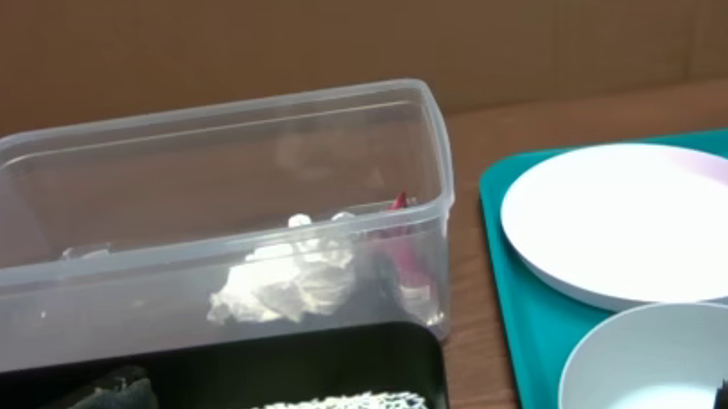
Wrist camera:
Prompt: Is the surface at [700, 284] further back in the scene than the surface at [459, 198]? Return a boolean.
Response: False

Prompt: Is the surface at [653, 237] or the surface at [395, 230] the nearer one?
Response: The surface at [395, 230] is closer to the camera.

Prompt: Find the distance between the surface at [235, 382] and the camera.
Response: That's 11.9 in.

Prompt: Using depth, how far is the surface at [395, 230] from the surface at [653, 237]?
Response: That's roughly 7.8 in.

